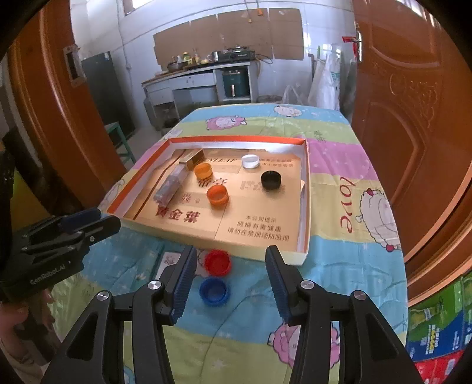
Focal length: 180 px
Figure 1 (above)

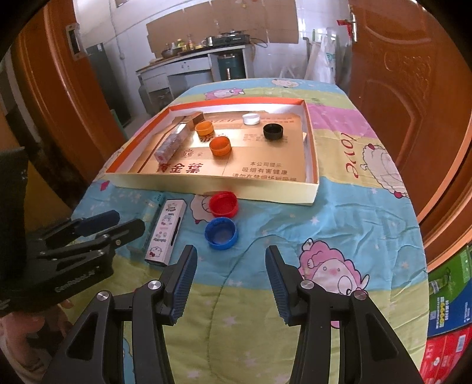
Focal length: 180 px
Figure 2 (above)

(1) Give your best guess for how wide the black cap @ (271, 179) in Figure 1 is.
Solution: about 3.0 cm
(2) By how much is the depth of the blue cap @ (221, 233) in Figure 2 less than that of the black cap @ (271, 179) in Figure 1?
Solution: 9.6 cm
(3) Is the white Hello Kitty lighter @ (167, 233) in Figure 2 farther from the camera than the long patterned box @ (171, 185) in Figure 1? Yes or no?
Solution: no
